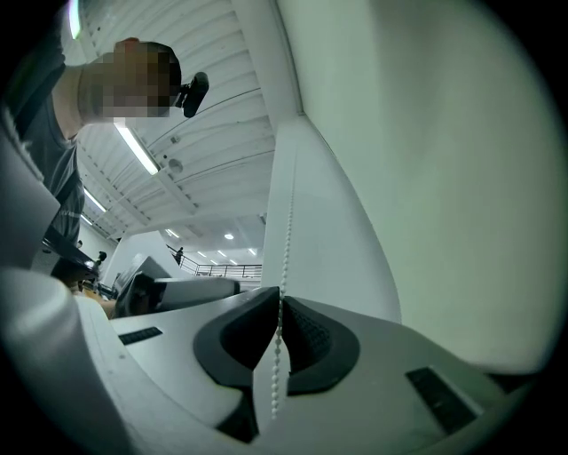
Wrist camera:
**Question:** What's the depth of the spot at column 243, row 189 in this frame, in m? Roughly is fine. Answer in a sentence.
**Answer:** The distance between the lens and the spot at column 243, row 189 is 1.82 metres.

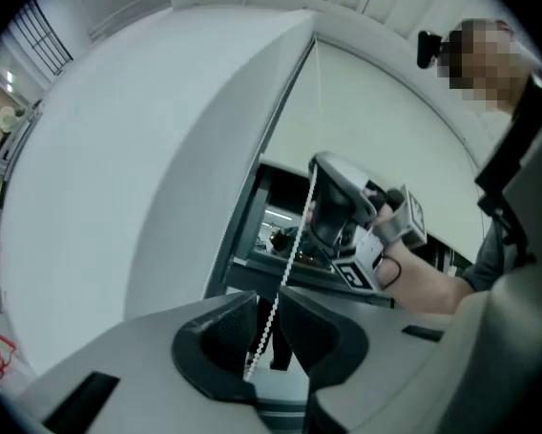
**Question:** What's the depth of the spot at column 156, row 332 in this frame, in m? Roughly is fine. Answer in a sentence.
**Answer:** The distance between the lens and the spot at column 156, row 332 is 0.04 metres.

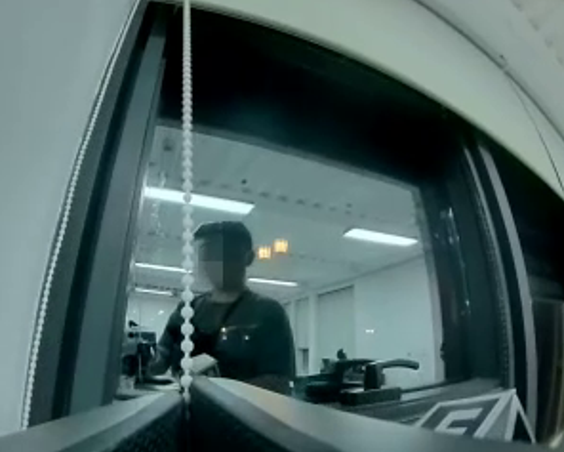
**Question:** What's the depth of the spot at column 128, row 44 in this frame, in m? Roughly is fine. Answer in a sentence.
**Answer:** The distance between the lens and the spot at column 128, row 44 is 0.34 metres.

